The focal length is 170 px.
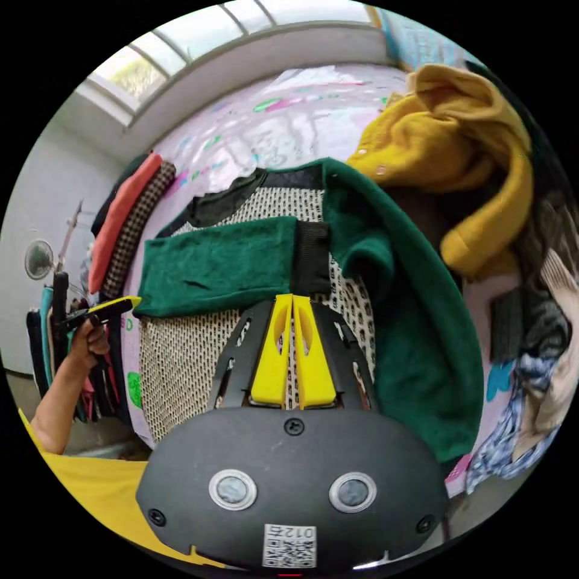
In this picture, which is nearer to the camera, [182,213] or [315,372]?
[315,372]

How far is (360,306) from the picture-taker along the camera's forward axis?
7.87 inches

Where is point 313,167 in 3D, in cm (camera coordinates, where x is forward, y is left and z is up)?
(27.0, -4.5, 24.4)

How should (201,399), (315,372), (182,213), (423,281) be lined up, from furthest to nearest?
(182,213) > (201,399) > (423,281) > (315,372)

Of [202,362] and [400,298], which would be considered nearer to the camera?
[400,298]

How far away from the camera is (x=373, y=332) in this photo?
0.640 feet

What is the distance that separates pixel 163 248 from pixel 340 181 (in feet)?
1.468

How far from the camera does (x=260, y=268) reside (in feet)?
0.842

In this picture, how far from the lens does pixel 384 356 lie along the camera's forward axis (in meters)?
0.199

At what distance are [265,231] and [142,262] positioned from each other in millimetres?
510

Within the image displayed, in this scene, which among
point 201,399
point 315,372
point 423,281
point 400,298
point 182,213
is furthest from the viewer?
point 182,213

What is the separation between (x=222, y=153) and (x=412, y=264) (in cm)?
64.0

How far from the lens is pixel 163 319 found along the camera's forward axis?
0.338 m

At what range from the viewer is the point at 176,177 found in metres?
0.509

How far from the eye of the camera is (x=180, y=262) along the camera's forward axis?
340mm

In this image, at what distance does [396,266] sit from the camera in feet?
0.630

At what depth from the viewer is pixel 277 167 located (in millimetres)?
333

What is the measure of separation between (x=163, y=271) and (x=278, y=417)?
453 mm

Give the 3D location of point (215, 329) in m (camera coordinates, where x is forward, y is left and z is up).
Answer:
(0.293, 0.139, -0.065)

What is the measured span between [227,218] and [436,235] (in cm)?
40.7

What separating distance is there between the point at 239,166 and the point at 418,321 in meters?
0.540

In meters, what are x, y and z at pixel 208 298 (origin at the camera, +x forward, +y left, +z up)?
(0.280, 0.144, -0.007)

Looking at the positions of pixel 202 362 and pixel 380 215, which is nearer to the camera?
pixel 380 215
